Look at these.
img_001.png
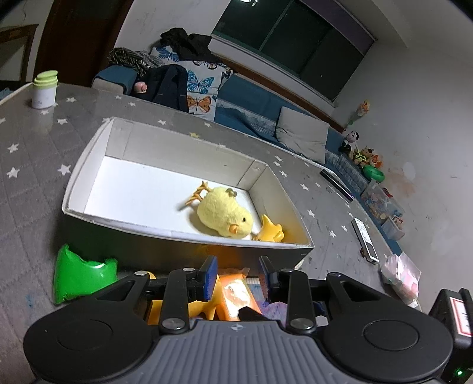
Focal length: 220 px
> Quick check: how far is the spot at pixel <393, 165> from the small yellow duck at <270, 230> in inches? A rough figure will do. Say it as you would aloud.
ninety-two inches
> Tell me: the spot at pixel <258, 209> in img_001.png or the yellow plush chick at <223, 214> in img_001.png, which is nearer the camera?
the yellow plush chick at <223, 214> in img_001.png
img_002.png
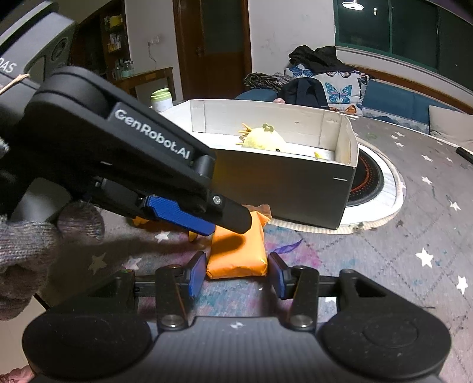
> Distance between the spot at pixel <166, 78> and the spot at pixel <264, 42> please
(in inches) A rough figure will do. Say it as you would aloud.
forty-eight inches
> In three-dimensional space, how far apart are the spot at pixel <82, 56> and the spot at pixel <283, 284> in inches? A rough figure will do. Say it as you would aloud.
one hundred eighty-three inches
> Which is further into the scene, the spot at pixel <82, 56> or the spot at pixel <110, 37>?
the spot at pixel <82, 56>
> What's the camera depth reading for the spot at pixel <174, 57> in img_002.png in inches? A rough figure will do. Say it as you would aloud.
eighty inches
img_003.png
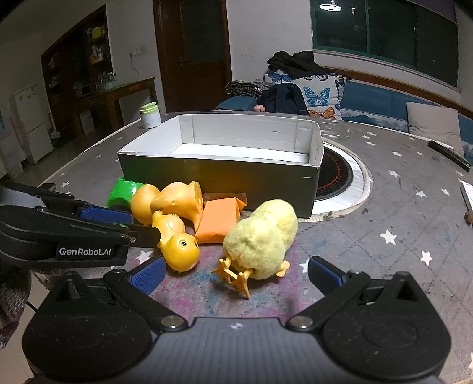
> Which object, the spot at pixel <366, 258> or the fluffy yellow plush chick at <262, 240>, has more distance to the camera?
the spot at pixel <366, 258>
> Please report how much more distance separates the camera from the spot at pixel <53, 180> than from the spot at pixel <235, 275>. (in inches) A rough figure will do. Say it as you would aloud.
ten inches
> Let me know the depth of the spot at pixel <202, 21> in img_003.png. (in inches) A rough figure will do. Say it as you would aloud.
seventy inches
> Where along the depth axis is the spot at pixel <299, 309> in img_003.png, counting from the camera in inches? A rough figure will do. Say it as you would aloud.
seven inches
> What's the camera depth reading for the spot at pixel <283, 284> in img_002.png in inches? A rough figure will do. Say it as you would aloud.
four inches
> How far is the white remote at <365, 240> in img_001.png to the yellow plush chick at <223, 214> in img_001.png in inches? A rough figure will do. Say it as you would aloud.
eighteen inches
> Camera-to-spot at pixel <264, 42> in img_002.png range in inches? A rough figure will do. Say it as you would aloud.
sixty-four inches
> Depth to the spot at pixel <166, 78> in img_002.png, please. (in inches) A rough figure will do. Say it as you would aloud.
eighty-six inches
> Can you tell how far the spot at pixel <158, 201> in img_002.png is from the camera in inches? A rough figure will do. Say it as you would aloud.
six inches
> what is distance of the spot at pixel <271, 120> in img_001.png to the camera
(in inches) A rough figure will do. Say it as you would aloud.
seventy-nine inches
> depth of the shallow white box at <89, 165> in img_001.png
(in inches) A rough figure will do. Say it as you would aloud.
eight inches
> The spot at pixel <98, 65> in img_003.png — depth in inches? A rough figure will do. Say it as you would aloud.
ninety inches
